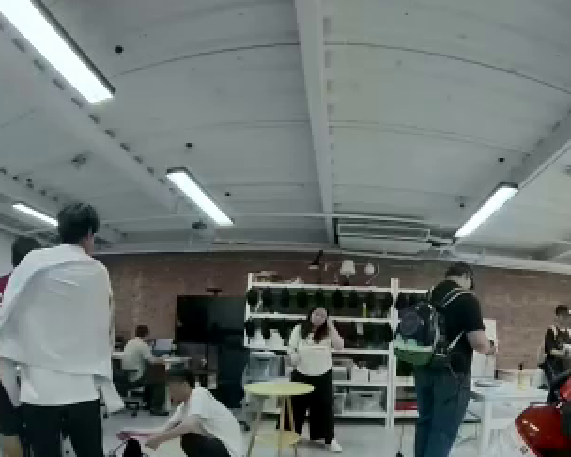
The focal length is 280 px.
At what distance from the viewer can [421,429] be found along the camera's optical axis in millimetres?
1531

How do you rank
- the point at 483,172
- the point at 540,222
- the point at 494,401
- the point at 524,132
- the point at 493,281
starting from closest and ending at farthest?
the point at 494,401 → the point at 524,132 → the point at 483,172 → the point at 540,222 → the point at 493,281

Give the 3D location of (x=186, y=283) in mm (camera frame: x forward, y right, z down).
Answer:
(4967, -1721, 869)

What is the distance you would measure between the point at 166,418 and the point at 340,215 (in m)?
3.573

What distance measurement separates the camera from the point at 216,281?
15.867 ft

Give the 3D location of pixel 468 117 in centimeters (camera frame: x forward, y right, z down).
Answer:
(207.4, 140.6, -100.8)

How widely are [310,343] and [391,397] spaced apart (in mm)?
1614

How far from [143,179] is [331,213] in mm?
2313

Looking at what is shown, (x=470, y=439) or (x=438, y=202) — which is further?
(x=438, y=202)

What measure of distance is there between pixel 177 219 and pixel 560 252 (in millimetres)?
6496

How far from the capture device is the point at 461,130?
2.224m

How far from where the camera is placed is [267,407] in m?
3.409

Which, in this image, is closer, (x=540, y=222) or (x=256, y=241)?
(x=540, y=222)

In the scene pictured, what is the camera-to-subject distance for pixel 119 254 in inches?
219.75

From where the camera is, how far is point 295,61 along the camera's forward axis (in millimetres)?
1995

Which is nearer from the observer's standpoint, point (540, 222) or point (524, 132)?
point (524, 132)

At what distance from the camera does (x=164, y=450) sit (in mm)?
2201

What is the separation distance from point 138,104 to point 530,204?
4292mm

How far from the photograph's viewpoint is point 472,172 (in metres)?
2.683

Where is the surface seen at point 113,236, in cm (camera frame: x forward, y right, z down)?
(548.5, -330.0, -1.2)

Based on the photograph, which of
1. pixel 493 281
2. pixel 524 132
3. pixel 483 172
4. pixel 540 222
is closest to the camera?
pixel 524 132

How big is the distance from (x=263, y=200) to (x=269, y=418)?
293.6 centimetres

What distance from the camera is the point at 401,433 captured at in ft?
8.165
